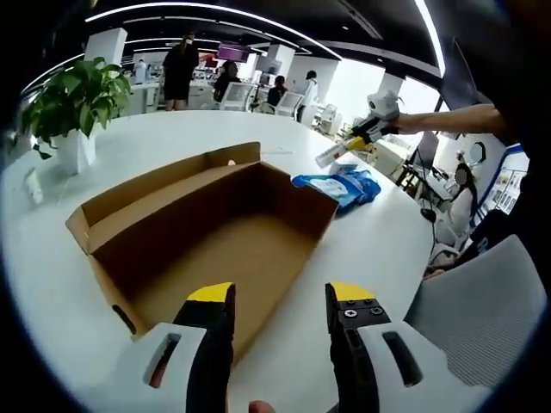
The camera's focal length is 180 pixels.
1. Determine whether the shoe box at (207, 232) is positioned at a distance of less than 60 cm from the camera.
Yes
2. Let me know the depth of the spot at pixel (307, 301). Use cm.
22 cm
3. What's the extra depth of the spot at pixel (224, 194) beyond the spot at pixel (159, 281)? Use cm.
8 cm
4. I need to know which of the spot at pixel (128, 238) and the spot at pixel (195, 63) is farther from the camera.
The spot at pixel (195, 63)
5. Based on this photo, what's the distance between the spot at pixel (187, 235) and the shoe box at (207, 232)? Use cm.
4 cm
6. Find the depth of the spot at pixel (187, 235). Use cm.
22 cm
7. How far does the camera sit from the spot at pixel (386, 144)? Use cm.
223 cm
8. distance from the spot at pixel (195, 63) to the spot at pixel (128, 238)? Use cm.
279 cm
